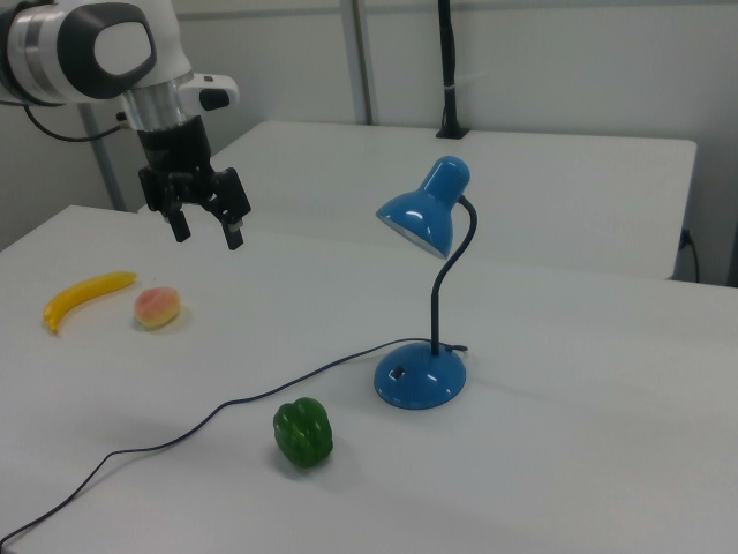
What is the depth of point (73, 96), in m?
0.689
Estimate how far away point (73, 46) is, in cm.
65.4
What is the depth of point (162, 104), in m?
0.770
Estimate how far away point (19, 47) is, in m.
0.674
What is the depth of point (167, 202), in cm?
87.8
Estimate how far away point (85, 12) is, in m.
0.664
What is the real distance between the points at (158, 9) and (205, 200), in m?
0.218
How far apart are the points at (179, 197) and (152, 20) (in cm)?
21.9
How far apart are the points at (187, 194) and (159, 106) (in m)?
0.116
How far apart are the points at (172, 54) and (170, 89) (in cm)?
3.7
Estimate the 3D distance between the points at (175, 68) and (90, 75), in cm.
11.9
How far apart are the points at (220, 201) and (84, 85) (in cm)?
22.2
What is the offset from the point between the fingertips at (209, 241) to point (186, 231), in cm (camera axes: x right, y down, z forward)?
-3.5, -1.5, 2.1
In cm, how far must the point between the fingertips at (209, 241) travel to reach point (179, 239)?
4.4
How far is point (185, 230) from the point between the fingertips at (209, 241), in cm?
4.4
